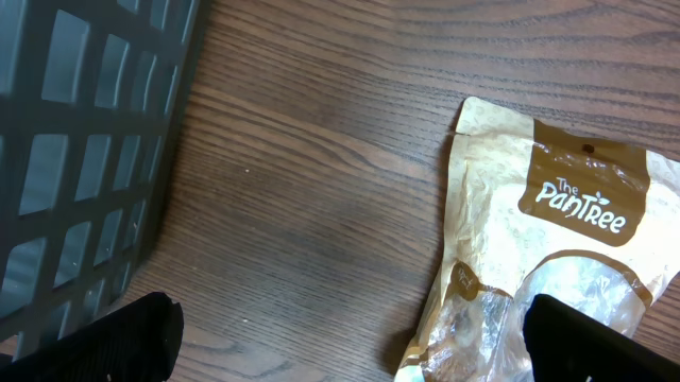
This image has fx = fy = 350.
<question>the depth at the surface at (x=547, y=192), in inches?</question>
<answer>7.5in</answer>
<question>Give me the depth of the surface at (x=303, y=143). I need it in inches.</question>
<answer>8.8in</answer>
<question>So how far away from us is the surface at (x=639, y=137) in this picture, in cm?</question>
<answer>21.3cm</answer>
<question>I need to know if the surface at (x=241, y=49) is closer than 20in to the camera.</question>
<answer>yes</answer>
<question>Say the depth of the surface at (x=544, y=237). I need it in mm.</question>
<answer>198mm</answer>
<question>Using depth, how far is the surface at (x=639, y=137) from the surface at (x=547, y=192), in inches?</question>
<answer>3.2in</answer>
